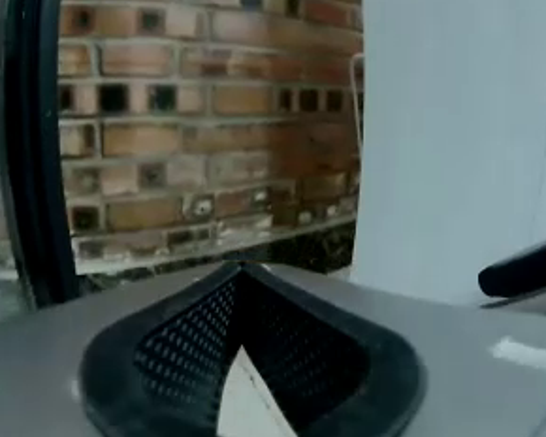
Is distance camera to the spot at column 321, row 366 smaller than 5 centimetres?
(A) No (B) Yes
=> (A)
